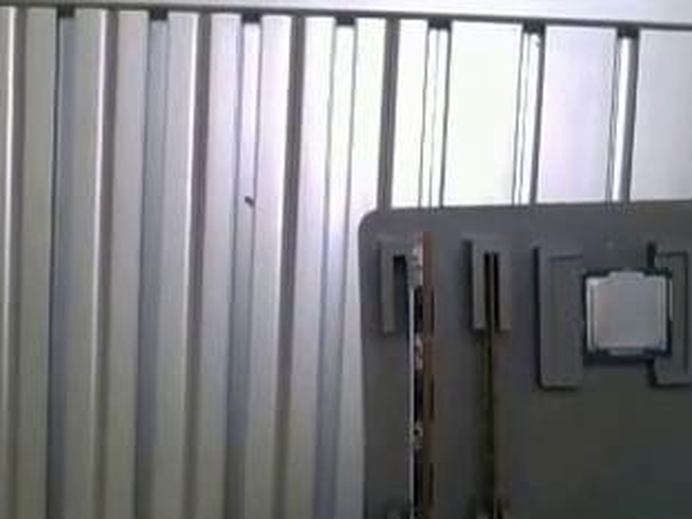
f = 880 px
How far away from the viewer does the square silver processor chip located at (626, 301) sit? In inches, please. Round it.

14

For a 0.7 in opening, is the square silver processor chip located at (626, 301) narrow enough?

no

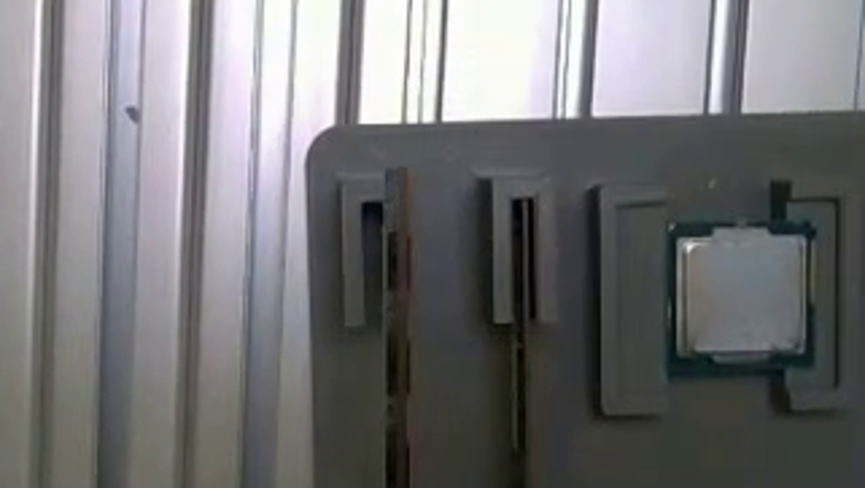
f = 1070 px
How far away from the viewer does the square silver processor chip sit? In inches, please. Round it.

10

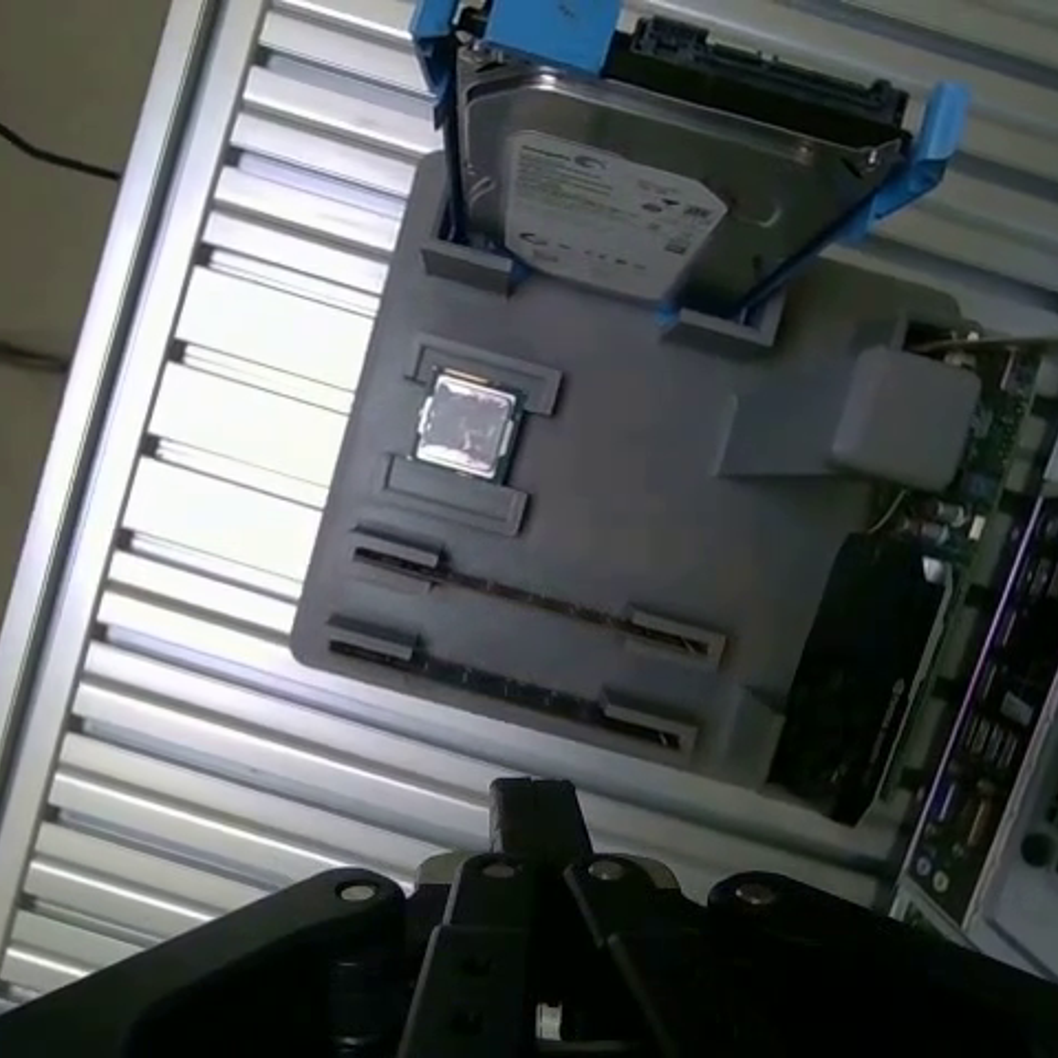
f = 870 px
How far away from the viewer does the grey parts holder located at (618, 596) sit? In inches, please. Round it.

13

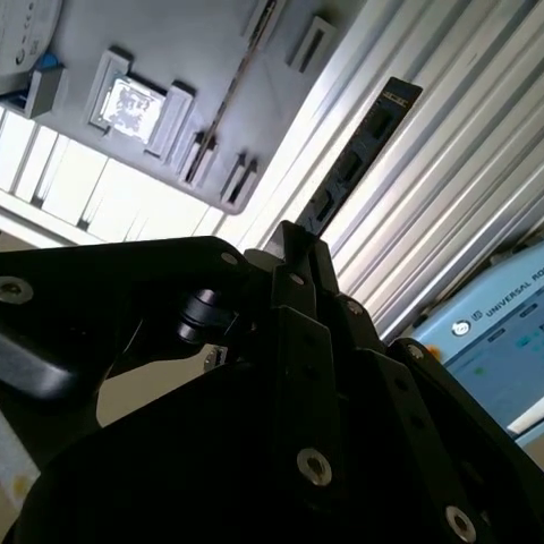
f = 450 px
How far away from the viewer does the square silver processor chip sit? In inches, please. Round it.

12

